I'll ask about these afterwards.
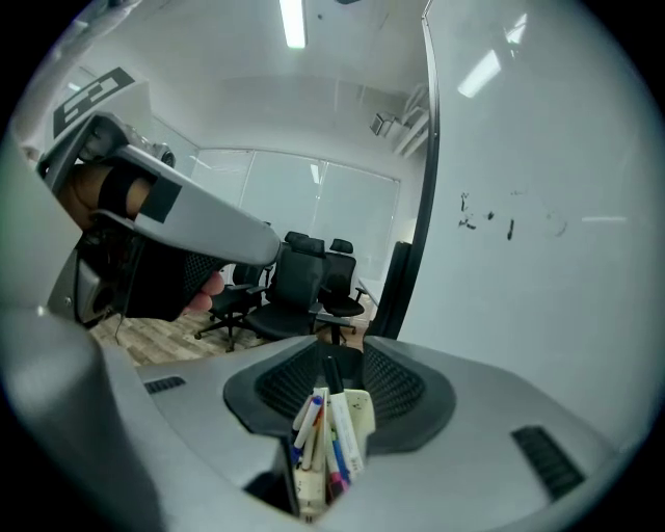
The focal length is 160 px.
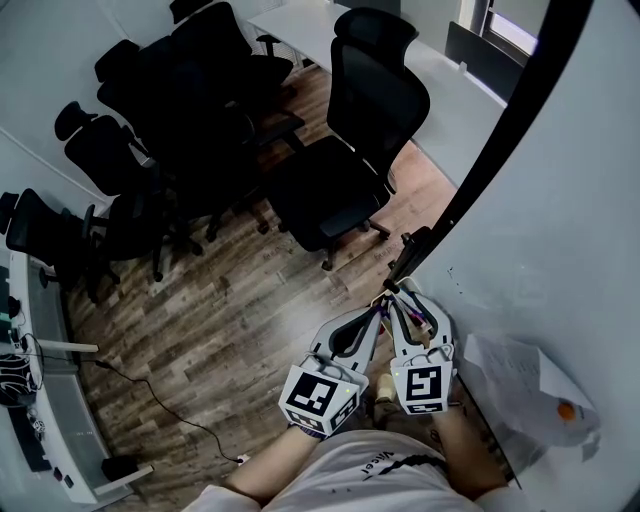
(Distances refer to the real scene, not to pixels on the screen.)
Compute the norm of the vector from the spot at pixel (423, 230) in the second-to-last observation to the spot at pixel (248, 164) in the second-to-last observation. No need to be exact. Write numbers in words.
Two hundred seventy centimetres.
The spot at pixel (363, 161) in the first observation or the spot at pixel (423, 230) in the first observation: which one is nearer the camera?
The spot at pixel (423, 230) in the first observation.
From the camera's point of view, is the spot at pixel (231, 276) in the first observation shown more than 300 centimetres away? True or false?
False.
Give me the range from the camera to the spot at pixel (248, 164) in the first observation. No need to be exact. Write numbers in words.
One hundred ninety-six centimetres.
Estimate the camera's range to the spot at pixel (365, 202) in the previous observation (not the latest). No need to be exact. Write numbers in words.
Two hundred fourteen centimetres.
